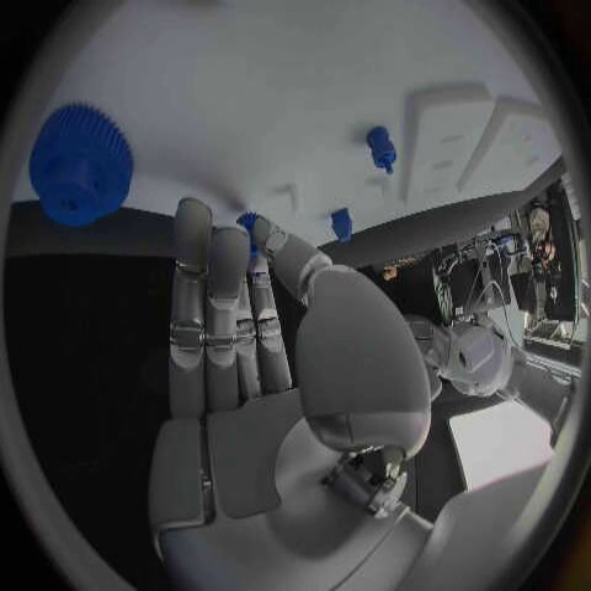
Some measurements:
1. Depth reading at the spot at (260, 182)?
A) 5.9 in
B) 4.0 in
B)
2. The spot at (334, 143) — depth?
A) 5.9 in
B) 3.1 in
B)
3. Tell which is farther away: the spot at (309, 187) or the spot at (176, 186).
A) the spot at (309, 187)
B) the spot at (176, 186)
A)
4. Roughly how far is the spot at (191, 163) from the spot at (309, 187) in the actual scene?
A) 3.3 in
B) 2.3 in
A)
5. depth from camera for the spot at (185, 185)
A) 4.8 in
B) 3.2 in
B)
